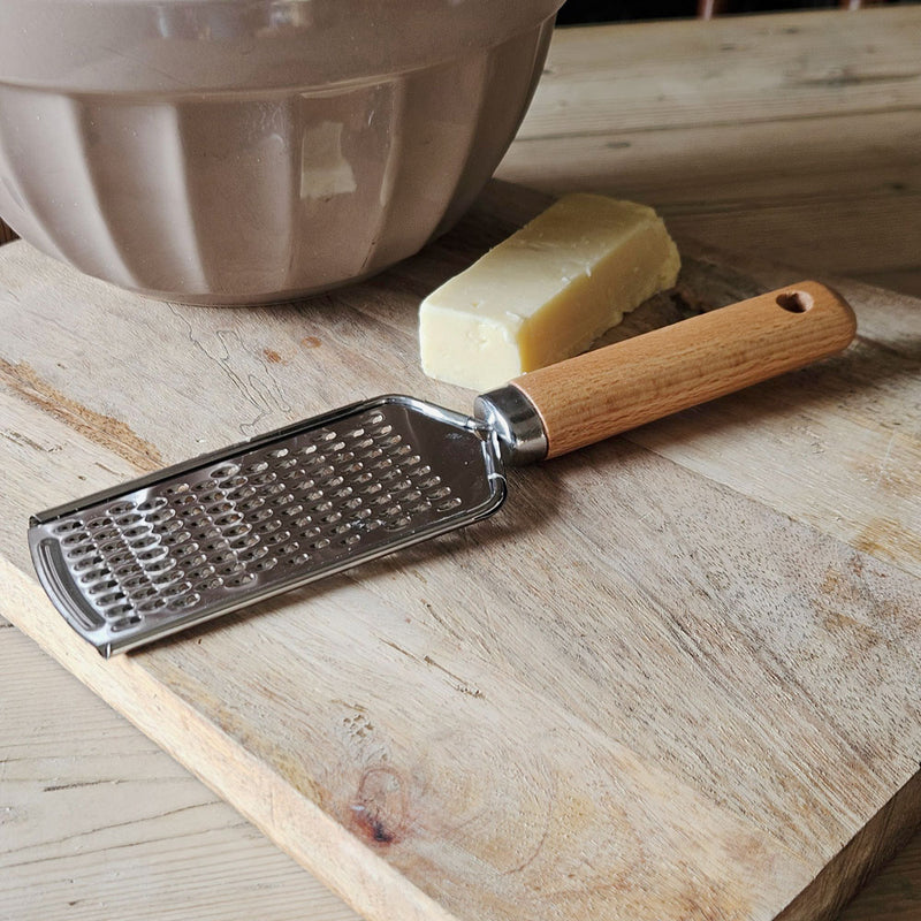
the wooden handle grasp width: 23 mm
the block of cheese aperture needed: 40 mm
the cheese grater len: 226 mm
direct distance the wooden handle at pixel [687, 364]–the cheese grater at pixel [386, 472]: 93 mm
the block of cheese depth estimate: 543 mm
